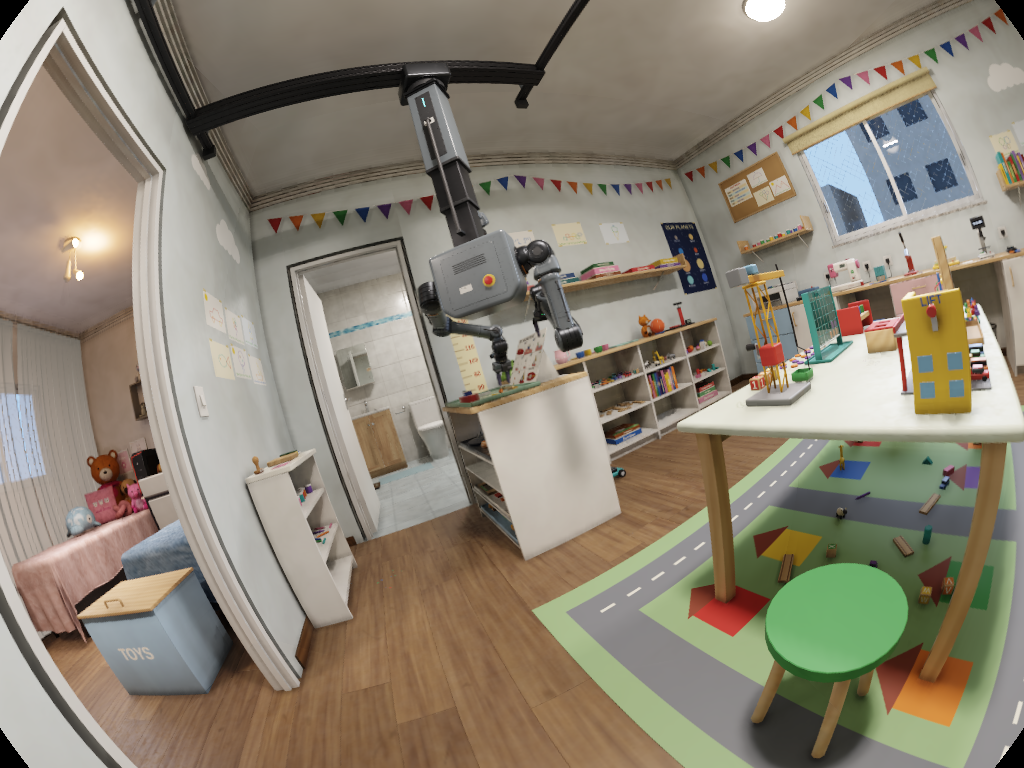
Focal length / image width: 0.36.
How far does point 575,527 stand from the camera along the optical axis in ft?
5.570

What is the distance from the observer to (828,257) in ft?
7.748

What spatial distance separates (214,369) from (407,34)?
1.879 metres

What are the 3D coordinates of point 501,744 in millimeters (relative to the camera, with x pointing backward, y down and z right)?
(-617, 899, -26)

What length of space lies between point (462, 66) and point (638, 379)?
2.482m

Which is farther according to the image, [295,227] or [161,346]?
[295,227]

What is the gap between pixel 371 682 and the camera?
0.917 metres

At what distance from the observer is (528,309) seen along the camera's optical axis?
2849mm

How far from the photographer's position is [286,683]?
855mm

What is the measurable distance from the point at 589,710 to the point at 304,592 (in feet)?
4.198

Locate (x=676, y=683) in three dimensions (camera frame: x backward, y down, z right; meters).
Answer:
(-0.666, 0.764, 0.420)

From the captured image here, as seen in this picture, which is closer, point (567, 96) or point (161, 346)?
point (161, 346)

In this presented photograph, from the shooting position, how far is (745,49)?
5.060ft

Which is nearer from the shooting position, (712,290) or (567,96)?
(567,96)

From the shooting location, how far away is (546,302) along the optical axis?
1.539m

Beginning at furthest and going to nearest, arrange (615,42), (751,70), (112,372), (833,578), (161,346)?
(112,372), (751,70), (615,42), (161,346), (833,578)

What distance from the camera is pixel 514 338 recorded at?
2.797 meters

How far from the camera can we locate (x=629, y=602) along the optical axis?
108.1 cm

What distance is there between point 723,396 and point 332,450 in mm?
3338

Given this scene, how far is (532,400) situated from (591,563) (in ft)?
2.500

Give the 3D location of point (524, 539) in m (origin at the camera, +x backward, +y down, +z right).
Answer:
(-1.607, 0.714, 0.057)

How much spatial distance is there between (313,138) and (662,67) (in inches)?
97.67

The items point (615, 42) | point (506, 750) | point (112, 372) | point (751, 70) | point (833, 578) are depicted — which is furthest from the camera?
point (112, 372)
